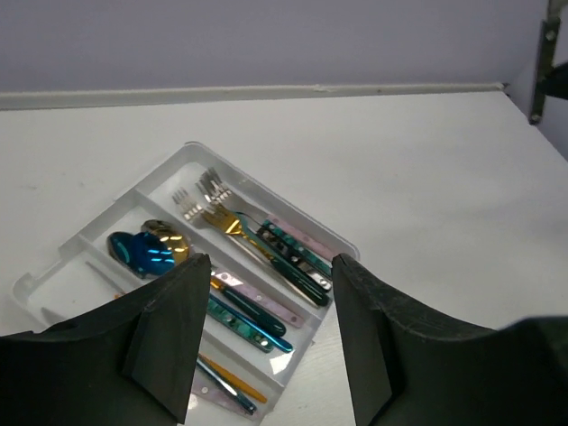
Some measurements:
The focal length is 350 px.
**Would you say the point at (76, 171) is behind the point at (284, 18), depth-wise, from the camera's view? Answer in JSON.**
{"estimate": false}

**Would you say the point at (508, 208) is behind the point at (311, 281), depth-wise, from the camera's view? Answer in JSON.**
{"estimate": true}

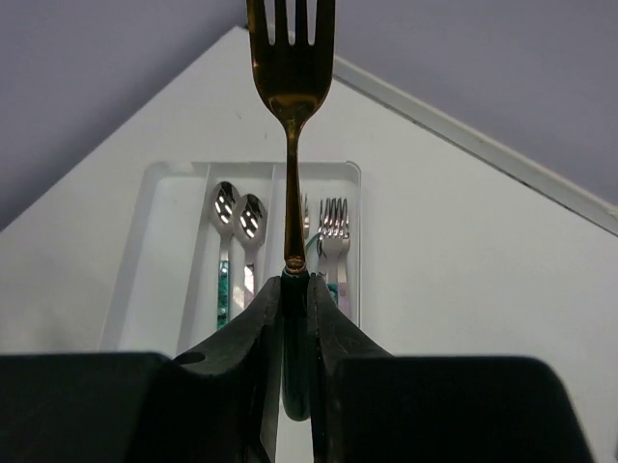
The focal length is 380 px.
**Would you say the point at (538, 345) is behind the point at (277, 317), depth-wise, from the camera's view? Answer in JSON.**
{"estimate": true}

